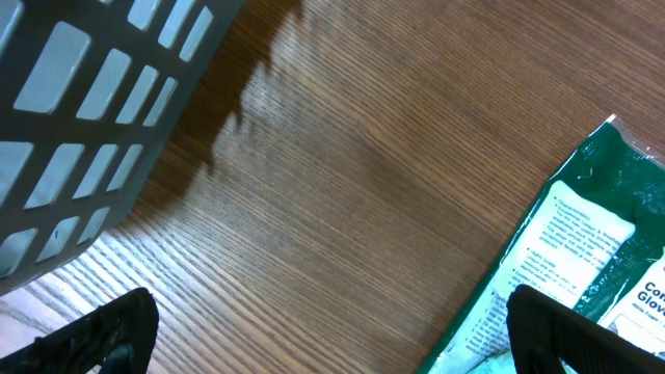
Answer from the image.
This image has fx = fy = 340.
Q1. Which thirds line would the packet located at [583, 250] have to cross the centre of the frame to reach: left or right?
A1. left

Q2. Shifting the gripper to the camera's right: is that moving closer to the packet located at [583, 250]?
A2. yes

